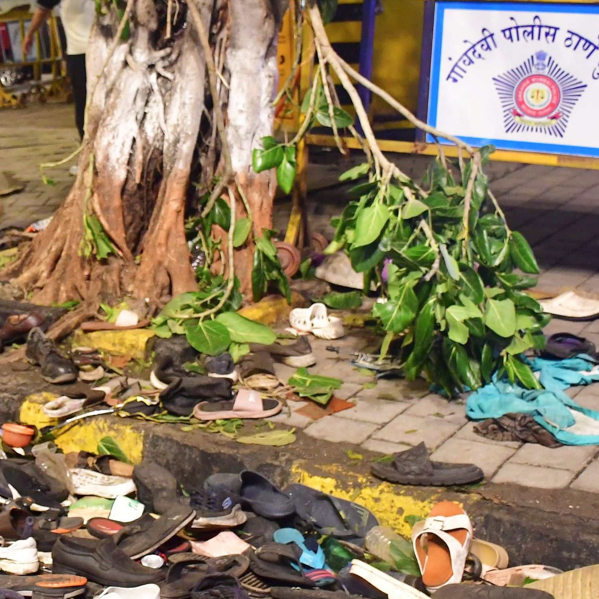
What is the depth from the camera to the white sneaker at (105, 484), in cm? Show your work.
Opposite edges: (71, 481), (135, 486)
Real size across the view ≈ 24.4 cm
Size in the image = sqrt((135 - 71)^2 + (486 - 481)^2) = 64 px
Focal length ≈ 1250 px
Depth = focal length * real size / size in the image = 1250 * 24.4 / 64 = 476.6 cm
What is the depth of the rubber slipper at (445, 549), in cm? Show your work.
Opposite edges: (442, 500), (442, 585)
Real size across the view ≈ 26.5 cm
Size in the image = 585 - 500 = 85 px
Depth = focal length * real size / size in the image = 1250 * 26.5 / 85 = 389.7 cm
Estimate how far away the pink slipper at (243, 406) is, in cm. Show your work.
Opposite edges: (194, 407), (283, 403)
Real size across the view ≈ 36.2 cm
Size in the image = sqrt((283 - 194)^2 + (407 - 403)^2) = 89 px
Depth = focal length * real size / size in the image = 1250 * 36.2 / 89 = 508.4 cm
